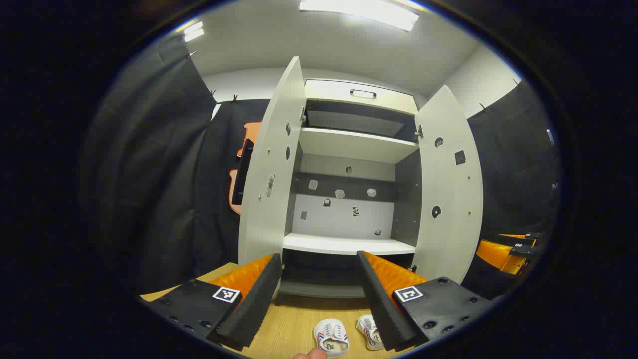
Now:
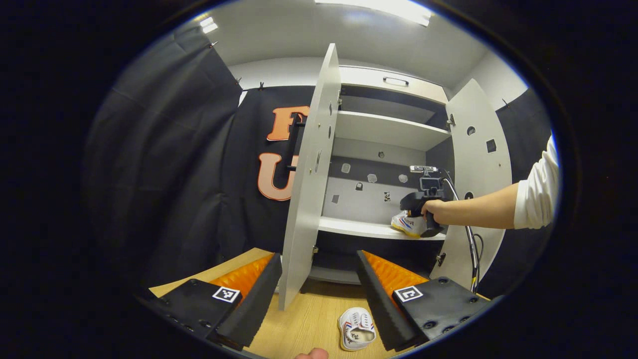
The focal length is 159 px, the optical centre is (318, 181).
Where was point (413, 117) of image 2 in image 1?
[381, 130]
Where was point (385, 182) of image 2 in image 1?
[353, 197]
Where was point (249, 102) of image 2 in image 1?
[222, 116]
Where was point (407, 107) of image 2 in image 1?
[375, 120]
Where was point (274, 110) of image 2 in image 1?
[245, 125]
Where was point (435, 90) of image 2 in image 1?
[404, 101]
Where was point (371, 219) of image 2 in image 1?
[339, 234]
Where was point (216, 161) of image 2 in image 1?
[188, 177]
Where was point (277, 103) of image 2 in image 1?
[248, 118]
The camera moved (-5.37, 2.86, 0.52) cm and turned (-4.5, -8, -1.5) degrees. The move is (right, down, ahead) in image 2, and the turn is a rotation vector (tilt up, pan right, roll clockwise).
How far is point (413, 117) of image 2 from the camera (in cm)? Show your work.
Same point in image 1: (381, 130)
Lens distortion: too large to triangulate
Estimated depth: about 64.9 cm
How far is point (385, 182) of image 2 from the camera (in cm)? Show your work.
Same point in image 1: (353, 197)
Lens distortion: small
With the camera's turn undone = (353, 197) rotated by (4.5, 8, 1.5) degrees = (377, 186)
Shift in x = 377 - 385 = -8 px, too small to triangulate
Estimated depth: about 73.3 cm
